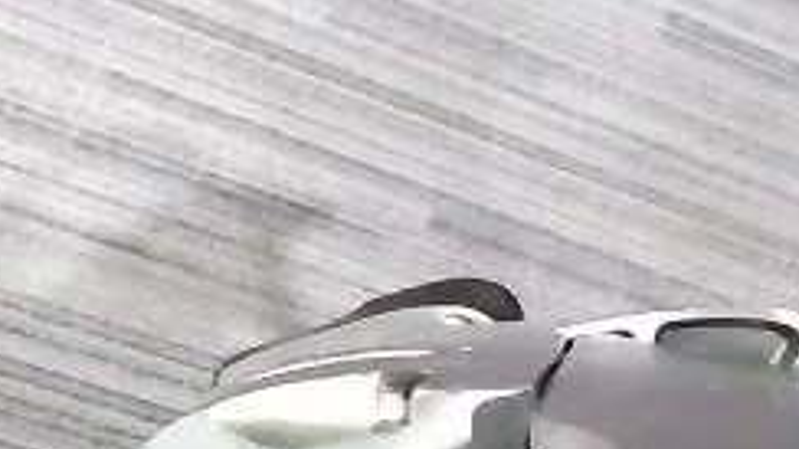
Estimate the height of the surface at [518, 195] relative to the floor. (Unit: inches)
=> 0.0 in
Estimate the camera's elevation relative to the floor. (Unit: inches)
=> 23.4 in
